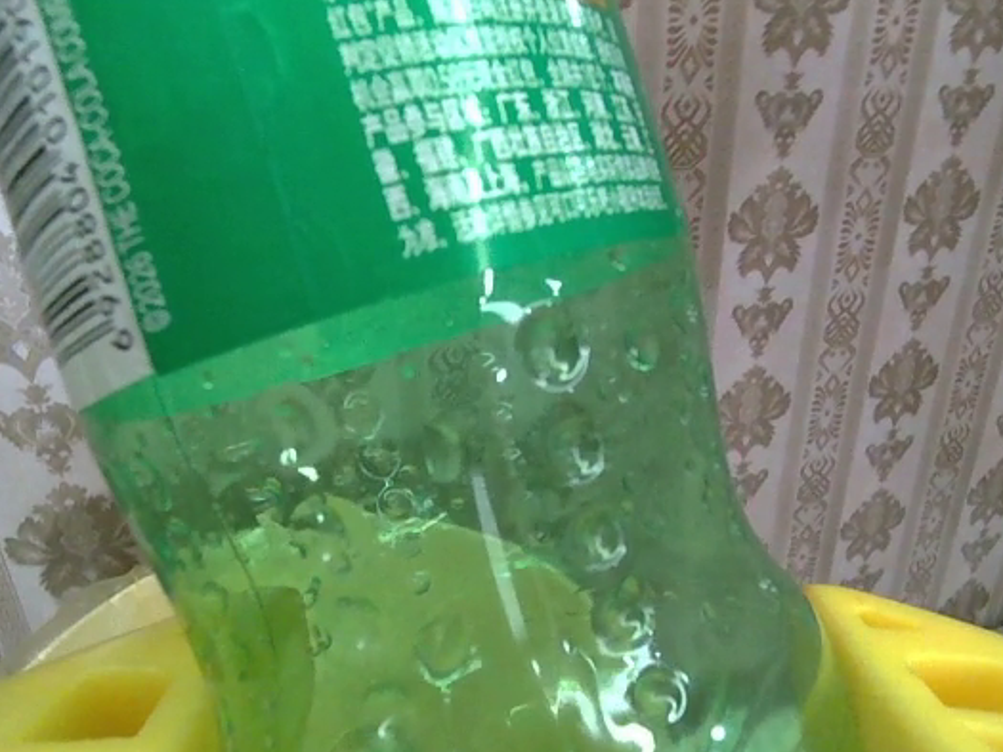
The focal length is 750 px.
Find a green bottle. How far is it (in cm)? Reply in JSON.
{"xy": [333, 178], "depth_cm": 5.8}
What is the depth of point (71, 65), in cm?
6.0
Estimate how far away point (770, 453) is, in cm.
55.4
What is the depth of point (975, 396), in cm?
61.0
